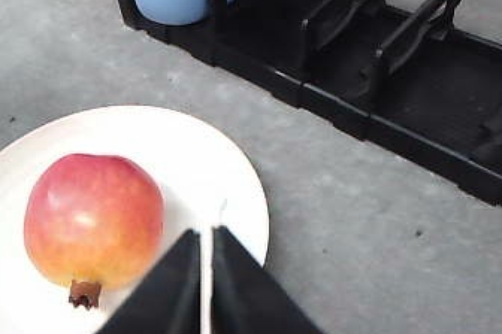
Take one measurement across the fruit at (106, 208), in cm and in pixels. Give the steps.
True size: about 7.8 cm
Edge pixels: (42, 273), (143, 172)
Size in the image = sqrt((143 - 42)^2 + (273 - 172)^2) = 143 px
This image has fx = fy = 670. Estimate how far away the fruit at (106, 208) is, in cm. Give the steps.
Depth = focal length * true size / size in the image = 670 * 7.8 / 143 = 36.5 cm
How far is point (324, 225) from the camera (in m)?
0.409
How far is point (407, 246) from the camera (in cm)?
39.2
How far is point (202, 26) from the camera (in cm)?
50.9
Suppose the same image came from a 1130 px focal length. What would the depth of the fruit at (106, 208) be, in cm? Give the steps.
Depth = focal length * true size / size in the image = 1130 * 7.8 / 143 = 61.6 cm
